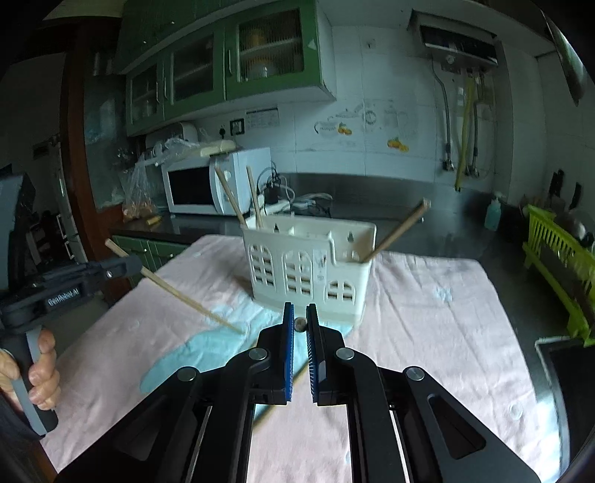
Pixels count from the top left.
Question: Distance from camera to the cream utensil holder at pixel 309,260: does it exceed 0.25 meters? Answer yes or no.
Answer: Yes

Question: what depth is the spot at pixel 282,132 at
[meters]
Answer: 0.99

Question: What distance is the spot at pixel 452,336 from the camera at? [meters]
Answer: 0.28

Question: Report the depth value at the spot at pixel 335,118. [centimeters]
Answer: 89

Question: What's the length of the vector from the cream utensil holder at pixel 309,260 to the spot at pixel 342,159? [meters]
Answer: 0.82

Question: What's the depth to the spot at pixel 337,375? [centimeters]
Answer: 7

